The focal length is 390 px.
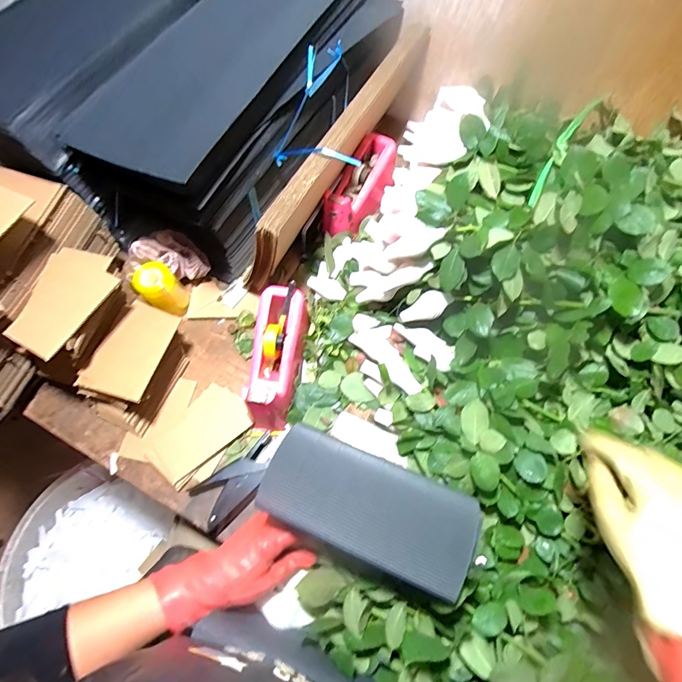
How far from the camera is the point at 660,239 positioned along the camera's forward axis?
0.498m

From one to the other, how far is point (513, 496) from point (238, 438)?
1.344 feet

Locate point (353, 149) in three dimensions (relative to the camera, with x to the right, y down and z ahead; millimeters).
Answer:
(23, -349, 708)

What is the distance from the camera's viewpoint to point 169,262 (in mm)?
662

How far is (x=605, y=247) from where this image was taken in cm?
53.3

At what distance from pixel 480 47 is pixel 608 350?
590 millimetres

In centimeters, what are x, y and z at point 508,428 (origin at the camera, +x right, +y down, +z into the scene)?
(23.0, 12.0, 53.3)

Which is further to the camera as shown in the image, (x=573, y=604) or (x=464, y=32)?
(x=464, y=32)

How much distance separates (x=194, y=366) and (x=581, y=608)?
0.659 m

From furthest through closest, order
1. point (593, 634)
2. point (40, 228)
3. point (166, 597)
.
point (40, 228) → point (593, 634) → point (166, 597)

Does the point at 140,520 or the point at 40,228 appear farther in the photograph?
the point at 140,520

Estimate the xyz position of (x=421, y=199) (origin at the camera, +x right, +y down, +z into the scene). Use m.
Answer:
(0.115, -0.202, 0.556)

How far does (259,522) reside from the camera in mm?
454

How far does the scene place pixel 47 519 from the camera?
3.440ft

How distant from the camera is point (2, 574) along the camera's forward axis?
3.241 feet

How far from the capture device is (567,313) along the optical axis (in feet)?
1.832

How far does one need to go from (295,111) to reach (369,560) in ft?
2.054

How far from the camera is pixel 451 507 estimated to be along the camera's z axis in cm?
38.1

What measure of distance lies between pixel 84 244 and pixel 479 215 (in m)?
0.627

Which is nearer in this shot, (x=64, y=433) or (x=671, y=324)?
(x=671, y=324)

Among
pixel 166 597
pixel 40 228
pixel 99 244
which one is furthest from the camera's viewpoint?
pixel 99 244

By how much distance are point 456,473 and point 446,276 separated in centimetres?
27.2

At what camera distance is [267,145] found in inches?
24.28
